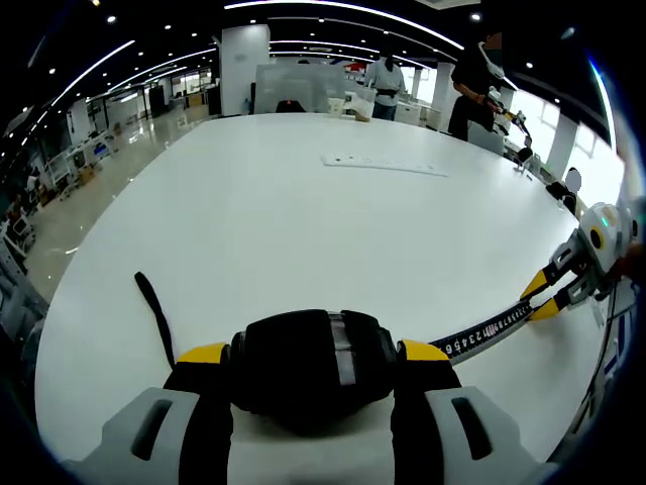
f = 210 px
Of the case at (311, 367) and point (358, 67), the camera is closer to the case at (311, 367).
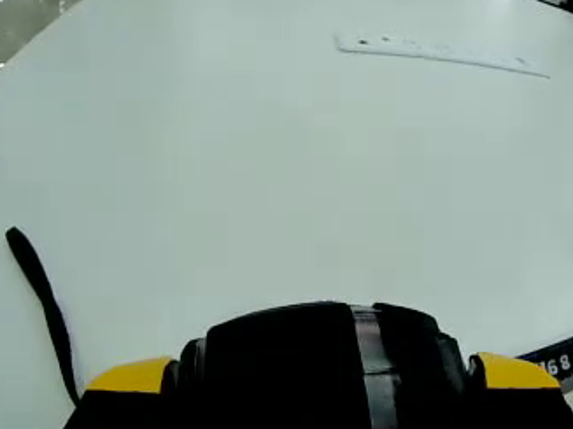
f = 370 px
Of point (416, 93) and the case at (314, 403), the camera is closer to the case at (314, 403).
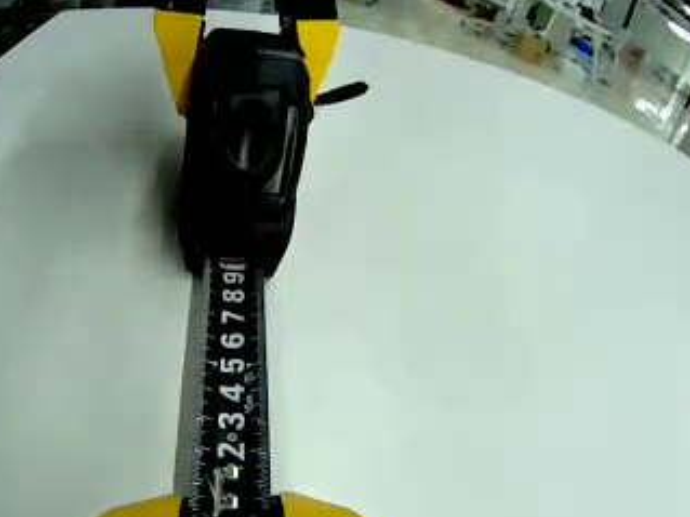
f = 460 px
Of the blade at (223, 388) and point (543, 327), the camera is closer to the blade at (223, 388).
